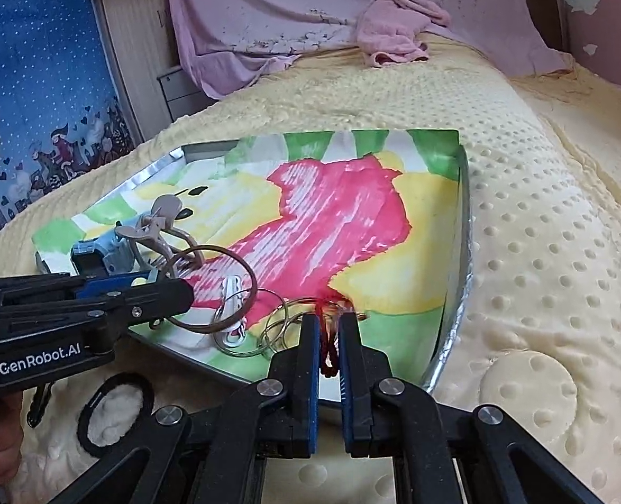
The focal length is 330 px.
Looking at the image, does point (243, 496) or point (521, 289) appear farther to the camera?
point (521, 289)

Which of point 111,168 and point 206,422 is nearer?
point 206,422

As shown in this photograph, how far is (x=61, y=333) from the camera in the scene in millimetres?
85

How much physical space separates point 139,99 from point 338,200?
1378 millimetres

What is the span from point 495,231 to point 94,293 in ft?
0.828

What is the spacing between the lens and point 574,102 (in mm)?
567

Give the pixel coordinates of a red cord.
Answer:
(328, 354)

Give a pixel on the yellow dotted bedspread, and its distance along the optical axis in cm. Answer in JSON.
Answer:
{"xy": [585, 254], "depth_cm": 16.2}

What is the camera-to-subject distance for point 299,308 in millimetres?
181

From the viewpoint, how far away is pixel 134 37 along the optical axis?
107.3 cm

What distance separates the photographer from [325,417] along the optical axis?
0.383 feet

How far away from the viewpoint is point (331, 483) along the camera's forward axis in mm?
101

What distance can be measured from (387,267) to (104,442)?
0.191m

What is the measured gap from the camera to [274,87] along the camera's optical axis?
2.565ft

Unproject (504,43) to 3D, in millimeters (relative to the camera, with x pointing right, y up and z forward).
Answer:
(781, 839, 938)

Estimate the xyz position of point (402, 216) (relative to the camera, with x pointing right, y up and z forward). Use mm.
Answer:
(69, 26, 236)

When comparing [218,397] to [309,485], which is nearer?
[309,485]

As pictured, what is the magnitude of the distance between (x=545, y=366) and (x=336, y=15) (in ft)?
4.559

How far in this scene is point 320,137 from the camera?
31.7 centimetres
